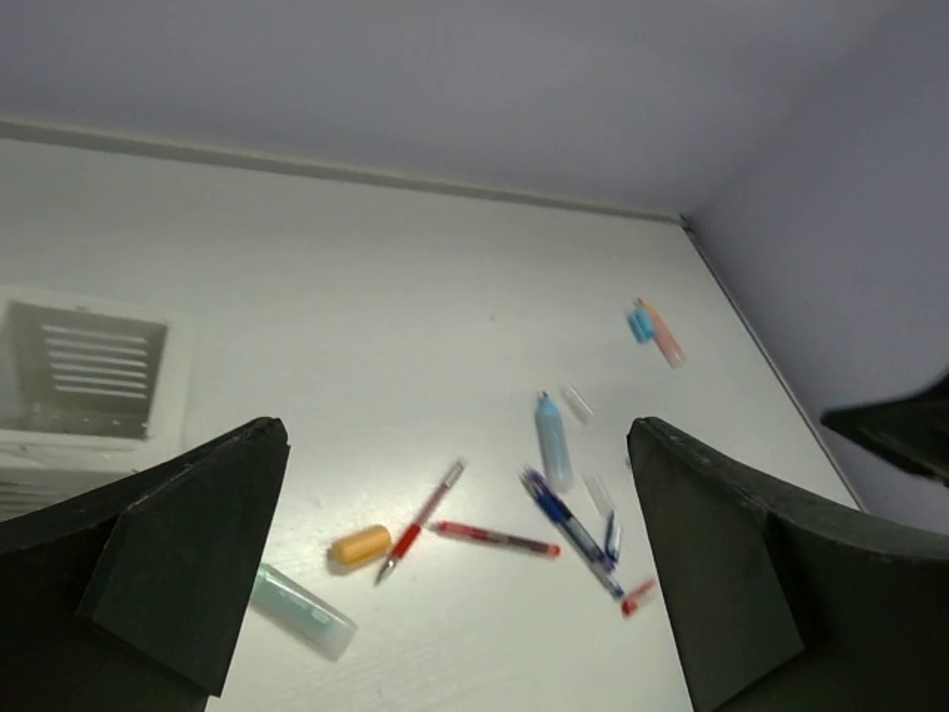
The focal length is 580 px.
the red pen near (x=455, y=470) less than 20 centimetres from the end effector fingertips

No.

